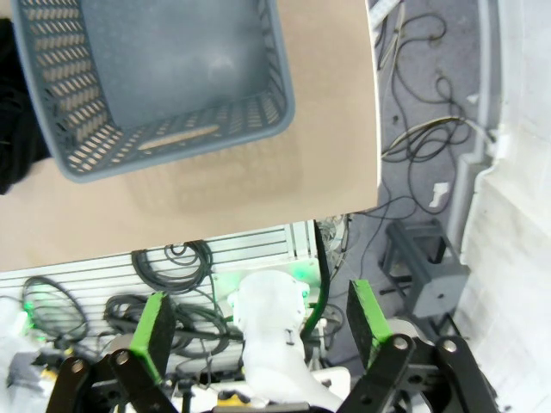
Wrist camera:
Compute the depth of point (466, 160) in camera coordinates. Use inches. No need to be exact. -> Roughly 54 in.
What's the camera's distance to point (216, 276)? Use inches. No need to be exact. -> It's 26 in away.
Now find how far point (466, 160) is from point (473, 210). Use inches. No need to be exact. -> Roughly 11 in in a straight line.
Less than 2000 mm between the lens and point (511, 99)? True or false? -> true
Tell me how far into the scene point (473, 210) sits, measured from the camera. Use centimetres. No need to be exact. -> Approximately 144 cm.
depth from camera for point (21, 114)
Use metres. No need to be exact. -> Approximately 0.28 m.
